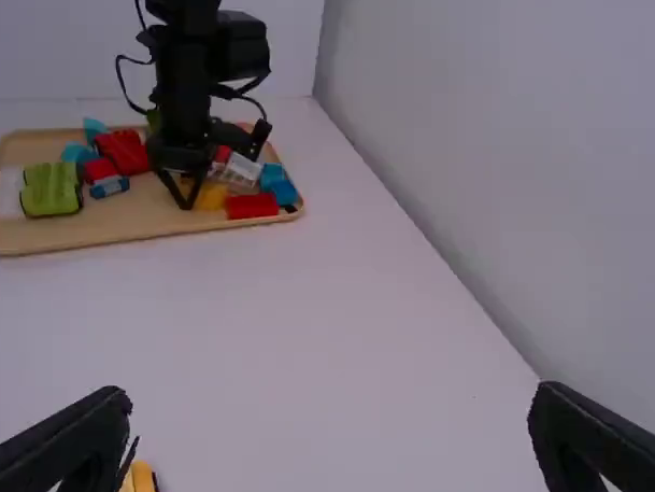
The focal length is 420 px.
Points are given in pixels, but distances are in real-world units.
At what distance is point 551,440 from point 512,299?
45.2cm

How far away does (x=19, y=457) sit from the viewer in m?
0.063

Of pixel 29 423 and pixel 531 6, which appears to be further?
pixel 531 6

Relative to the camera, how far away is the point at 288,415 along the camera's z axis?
37.2 cm

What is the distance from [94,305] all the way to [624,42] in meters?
0.548

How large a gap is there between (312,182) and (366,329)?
0.284 m

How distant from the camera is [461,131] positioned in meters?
0.546

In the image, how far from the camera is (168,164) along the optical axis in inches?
19.42

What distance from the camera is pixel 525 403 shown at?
0.424m

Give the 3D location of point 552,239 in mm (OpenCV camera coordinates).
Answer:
(238, -7, 444)

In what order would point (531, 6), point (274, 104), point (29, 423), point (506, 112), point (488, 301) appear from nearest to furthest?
point (29, 423)
point (531, 6)
point (506, 112)
point (488, 301)
point (274, 104)

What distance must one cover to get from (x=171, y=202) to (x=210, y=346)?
0.767 ft

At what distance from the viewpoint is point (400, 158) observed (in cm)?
67.4

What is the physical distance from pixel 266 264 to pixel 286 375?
152 mm

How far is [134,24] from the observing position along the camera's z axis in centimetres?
70.5

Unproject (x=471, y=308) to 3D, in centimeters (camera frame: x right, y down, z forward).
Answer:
(17.7, 7.7, 51.4)

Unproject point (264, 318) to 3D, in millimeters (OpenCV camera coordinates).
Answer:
(-67, 77, 448)

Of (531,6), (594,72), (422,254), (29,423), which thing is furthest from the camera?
(422,254)

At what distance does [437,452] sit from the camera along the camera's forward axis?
0.369m

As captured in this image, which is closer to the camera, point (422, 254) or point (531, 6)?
point (531, 6)

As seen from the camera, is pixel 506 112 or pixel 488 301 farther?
pixel 488 301

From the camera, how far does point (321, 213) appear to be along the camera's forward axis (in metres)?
0.603

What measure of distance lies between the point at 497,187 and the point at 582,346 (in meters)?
0.198
